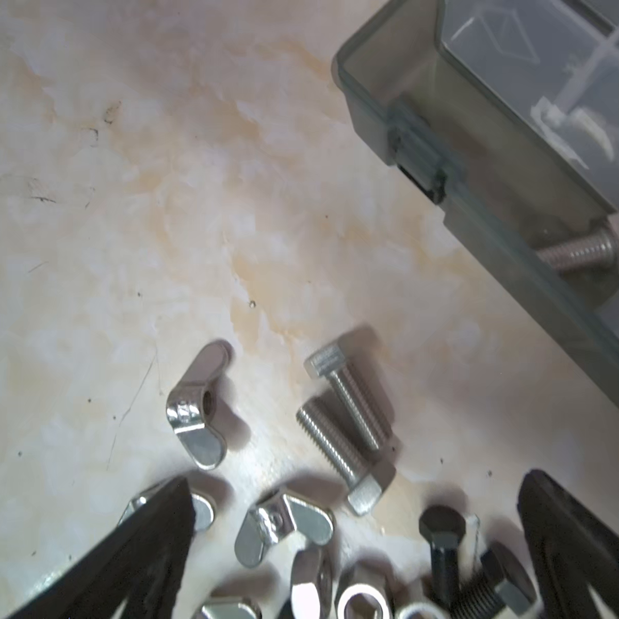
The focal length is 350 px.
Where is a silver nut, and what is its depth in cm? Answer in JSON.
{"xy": [361, 598], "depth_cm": 15.4}
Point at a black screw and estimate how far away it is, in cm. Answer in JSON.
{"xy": [440, 521], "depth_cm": 15.1}
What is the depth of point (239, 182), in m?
0.193
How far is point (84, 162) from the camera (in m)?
0.208
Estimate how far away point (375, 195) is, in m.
0.183
